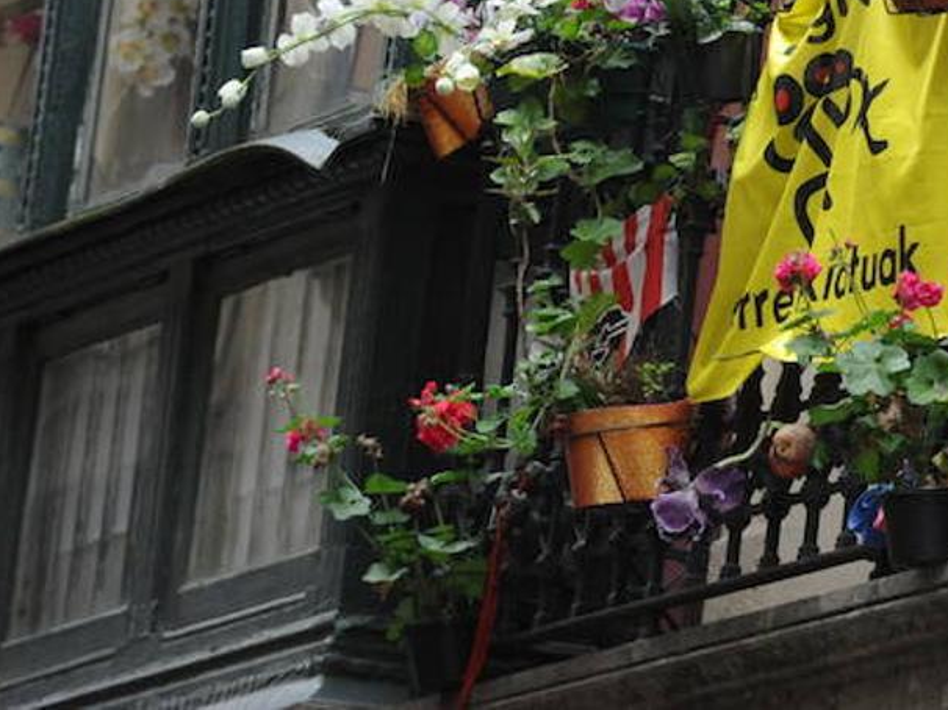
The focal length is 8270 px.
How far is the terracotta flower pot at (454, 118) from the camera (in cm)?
1823.1
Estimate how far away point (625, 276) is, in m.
17.894
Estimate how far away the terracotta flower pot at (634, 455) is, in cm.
1722.1
